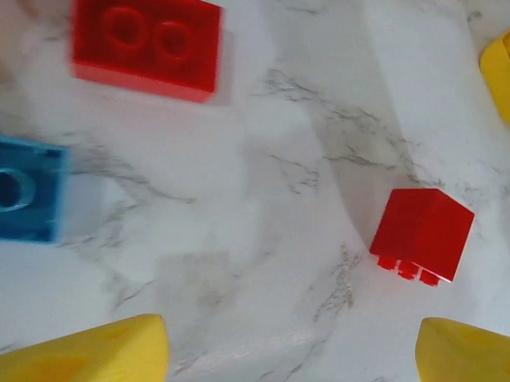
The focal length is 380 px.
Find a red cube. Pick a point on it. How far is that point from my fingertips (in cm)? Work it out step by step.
Where the fingertips would meet: pixel (292, 335), depth: about 9.5 cm
Red cube: pixel (421, 235), depth: about 17.9 cm
Ahead = object depth - fingertip depth = 17.9 - 9.5 = 8.4 cm
Right of the fingertips: about 6.2 cm
Down from the fingertips: about -2.1 cm
Distance = sqrt(ahead^2 + right^2 + down^2) = sqrt(8.4^2 + 6.2^2 + (-2.1)^2) = 10.6 cm
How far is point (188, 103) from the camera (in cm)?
15.7
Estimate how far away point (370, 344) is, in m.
0.21
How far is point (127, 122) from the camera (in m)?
0.15
